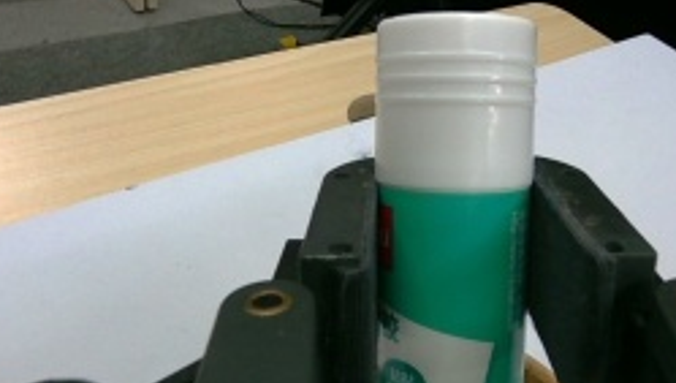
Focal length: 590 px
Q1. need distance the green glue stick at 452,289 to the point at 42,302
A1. 17.6 centimeters

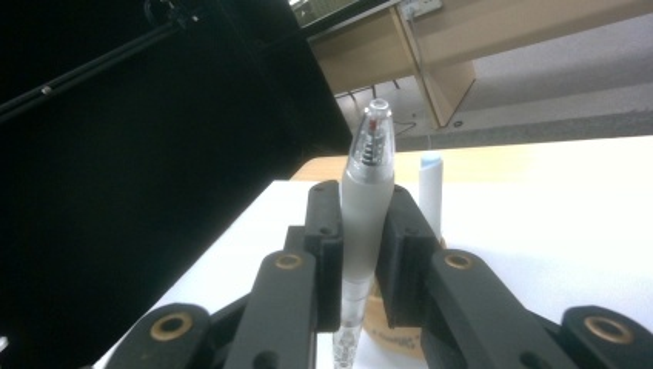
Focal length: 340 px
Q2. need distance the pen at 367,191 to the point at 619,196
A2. 30.8 centimeters

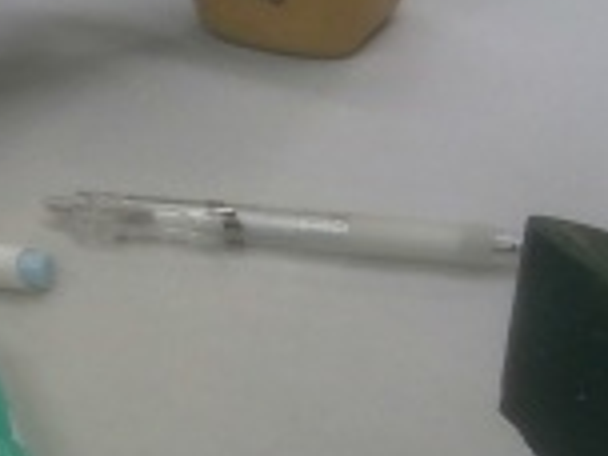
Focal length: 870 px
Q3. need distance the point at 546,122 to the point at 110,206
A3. 14.9 centimeters

